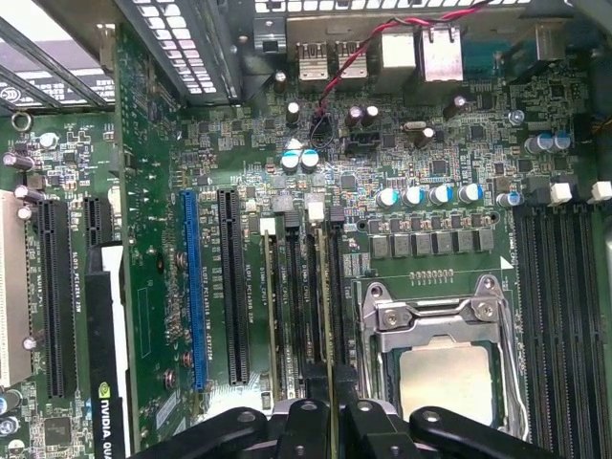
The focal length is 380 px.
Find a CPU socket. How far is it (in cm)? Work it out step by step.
Location: (445, 374)
Edge pixels: (362, 365), (513, 356)
Apparent span = √((513 − 362)² + (365 − 356)²) = 151 px
True span ≈ 7.5 cm
Distance from the camera = focal length × true span ÷ apparent span = 380 × 7.5 ÷ 151 = 18.9 cm
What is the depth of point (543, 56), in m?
0.166
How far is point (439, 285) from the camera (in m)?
0.185
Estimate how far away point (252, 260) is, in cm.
18.1
